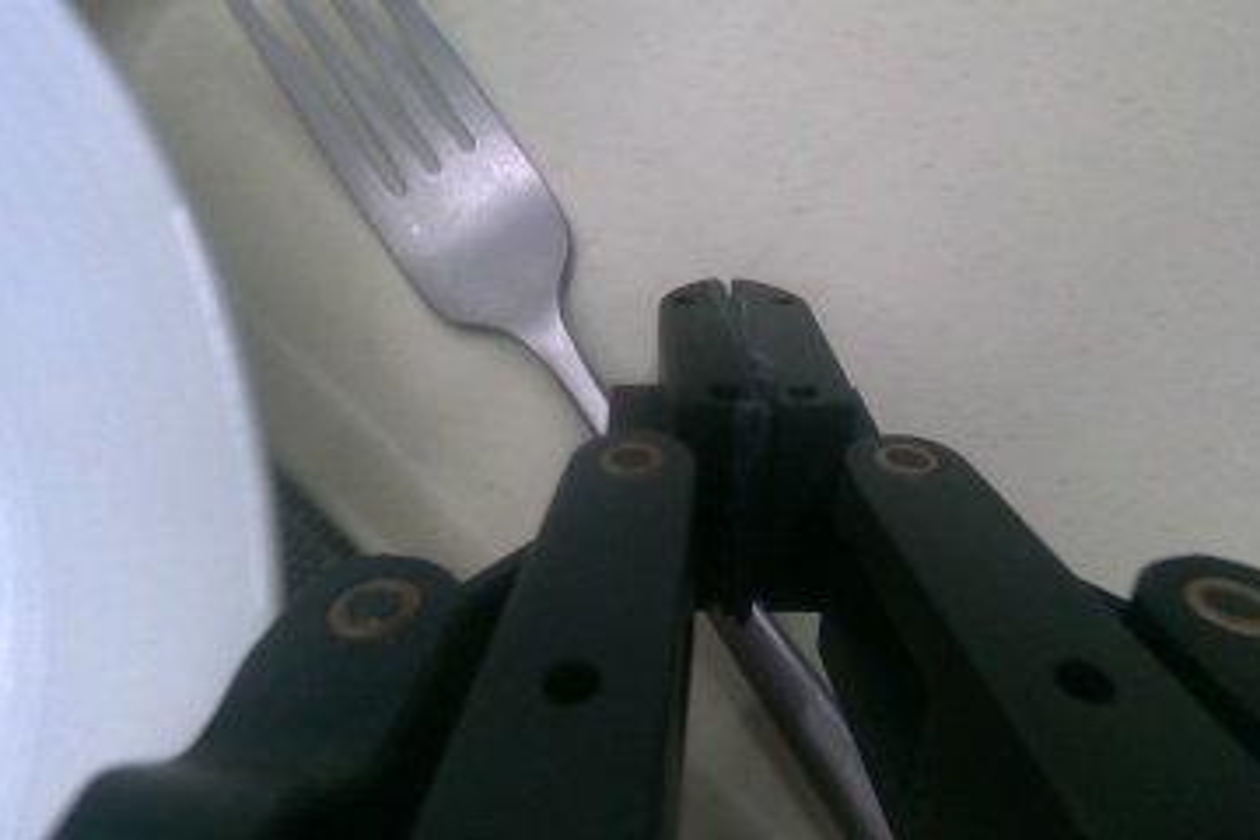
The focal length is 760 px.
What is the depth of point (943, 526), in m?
0.07
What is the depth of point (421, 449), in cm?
10.6
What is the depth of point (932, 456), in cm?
8.0
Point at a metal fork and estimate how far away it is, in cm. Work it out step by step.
Pixel: (463, 194)
Endpoints: (383, 239), (520, 147)
Apparent span = √((520 - 383)² + (239 - 147)²) = 165 px
Physical span ≈ 2.3 cm
Distance = focal length · physical span / apparent span = 760 · 2.3 / 165 = 10.6 cm
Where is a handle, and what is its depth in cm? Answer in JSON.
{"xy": [792, 701], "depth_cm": 10.2}
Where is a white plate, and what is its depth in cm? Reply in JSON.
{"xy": [57, 460], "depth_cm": 8.3}
